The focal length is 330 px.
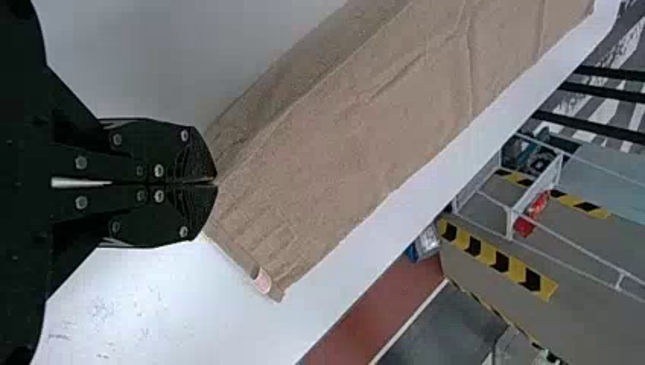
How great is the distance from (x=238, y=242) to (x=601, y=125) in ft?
7.478

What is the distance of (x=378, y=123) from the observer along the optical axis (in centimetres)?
39.4

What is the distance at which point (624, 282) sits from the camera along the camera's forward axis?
1747mm

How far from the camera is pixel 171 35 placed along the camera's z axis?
24.0cm

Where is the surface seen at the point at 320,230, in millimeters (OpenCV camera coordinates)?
(-9, 60, 404)

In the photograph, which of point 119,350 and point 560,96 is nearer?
point 119,350

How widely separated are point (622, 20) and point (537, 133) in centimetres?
157.3

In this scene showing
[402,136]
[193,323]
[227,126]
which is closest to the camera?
[227,126]

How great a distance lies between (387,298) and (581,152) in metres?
1.781

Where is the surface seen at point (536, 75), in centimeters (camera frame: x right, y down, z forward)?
(38.7, -19.7, 60.8)

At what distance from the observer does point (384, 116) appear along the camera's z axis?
0.395m

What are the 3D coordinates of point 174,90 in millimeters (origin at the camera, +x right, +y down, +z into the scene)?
(-120, -71, 257)

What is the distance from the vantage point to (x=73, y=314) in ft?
0.902

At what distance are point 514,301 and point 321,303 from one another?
217.4cm

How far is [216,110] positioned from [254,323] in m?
0.273

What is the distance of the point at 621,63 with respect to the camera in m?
3.458

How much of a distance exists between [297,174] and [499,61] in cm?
36.9

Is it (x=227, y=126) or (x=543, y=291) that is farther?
(x=543, y=291)

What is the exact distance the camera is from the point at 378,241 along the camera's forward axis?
1.668 feet

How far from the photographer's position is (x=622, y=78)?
175.8 centimetres

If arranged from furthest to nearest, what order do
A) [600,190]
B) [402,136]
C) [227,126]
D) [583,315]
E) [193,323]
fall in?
[600,190]
[583,315]
[402,136]
[193,323]
[227,126]

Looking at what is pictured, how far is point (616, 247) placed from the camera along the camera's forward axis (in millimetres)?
1870
